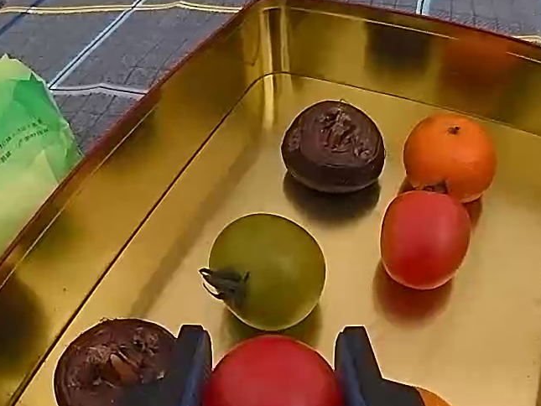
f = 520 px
Pulling a blind down over this picture from the top, which disappears first: the green tomato at [268, 270] or the red tomato at [273, 404]?
The green tomato
Would a line sliding down from the top of the photo reach the dark brown fruit at [334, 145] before the red tomato at [273, 404]?
Yes
